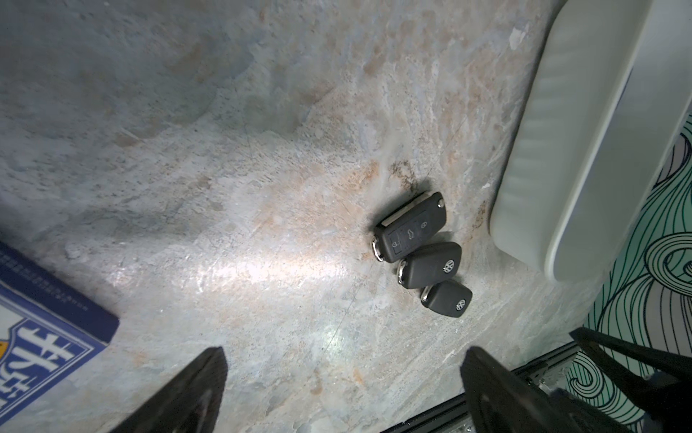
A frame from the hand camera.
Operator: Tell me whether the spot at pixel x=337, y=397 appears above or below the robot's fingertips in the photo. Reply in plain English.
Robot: The spot at pixel x=337, y=397 appears below the robot's fingertips in the photo.
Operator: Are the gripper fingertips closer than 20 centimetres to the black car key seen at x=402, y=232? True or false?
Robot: True.
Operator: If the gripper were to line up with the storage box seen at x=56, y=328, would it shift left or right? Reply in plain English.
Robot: For alignment with the storage box, the direction of travel is left.
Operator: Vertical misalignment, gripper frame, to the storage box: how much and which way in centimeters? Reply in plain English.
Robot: The TCP, moving up or down in the tool frame to center on the storage box, needs to go 0.6 centimetres up.
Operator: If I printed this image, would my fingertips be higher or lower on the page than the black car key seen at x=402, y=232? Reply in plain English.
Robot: In the image, the fingertips appear lower than the black car key seen at x=402, y=232.
